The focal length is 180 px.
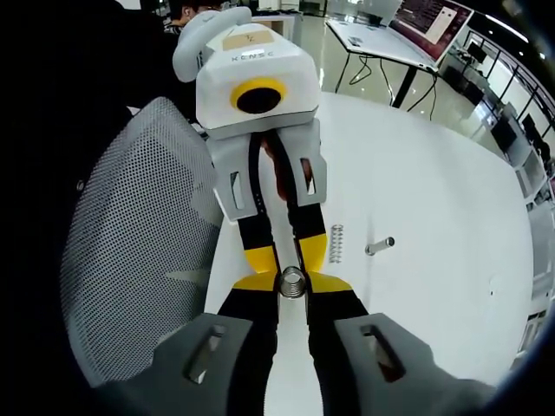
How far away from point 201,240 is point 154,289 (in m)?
0.105

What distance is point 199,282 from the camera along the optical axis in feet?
0.783

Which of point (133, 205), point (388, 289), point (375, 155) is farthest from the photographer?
point (375, 155)

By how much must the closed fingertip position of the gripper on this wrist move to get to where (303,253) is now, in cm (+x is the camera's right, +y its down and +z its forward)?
(0.9, -2.4, 0.3)

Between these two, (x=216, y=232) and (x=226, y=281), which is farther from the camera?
(x=216, y=232)

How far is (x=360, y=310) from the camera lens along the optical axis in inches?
2.64

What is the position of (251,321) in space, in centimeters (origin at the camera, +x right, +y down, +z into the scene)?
(-1.4, 5.0, 6.3)

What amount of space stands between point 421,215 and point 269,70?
33.9cm

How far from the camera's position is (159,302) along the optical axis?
167 millimetres

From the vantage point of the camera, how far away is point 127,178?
0.141m

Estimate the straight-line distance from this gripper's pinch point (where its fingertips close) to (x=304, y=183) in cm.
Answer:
7.5

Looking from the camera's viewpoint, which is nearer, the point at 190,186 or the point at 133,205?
the point at 133,205

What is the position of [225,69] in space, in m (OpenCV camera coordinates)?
(-0.026, -0.057, 0.062)

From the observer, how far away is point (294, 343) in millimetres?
179

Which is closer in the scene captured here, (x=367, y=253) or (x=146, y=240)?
(x=146, y=240)

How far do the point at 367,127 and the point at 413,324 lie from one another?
1.297 feet

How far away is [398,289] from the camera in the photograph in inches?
8.30

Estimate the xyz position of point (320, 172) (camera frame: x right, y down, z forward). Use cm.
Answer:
(2.5, -2.0, 12.6)

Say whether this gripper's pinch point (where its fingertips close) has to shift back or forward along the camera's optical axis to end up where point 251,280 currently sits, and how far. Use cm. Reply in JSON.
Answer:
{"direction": "back", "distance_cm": 2.5}

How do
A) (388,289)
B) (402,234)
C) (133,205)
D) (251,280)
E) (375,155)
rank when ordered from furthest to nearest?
(375,155)
(402,234)
(388,289)
(133,205)
(251,280)

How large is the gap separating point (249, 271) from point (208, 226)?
9.7 centimetres

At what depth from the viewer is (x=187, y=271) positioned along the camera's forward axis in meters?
0.222

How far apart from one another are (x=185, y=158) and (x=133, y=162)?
0.245 feet

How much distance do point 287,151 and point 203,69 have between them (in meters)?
0.077

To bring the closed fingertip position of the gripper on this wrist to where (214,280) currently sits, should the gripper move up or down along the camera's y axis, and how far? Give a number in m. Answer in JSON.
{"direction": "down", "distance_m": 0.044}

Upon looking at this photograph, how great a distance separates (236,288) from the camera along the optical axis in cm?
9.0

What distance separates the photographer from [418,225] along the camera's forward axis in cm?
26.0
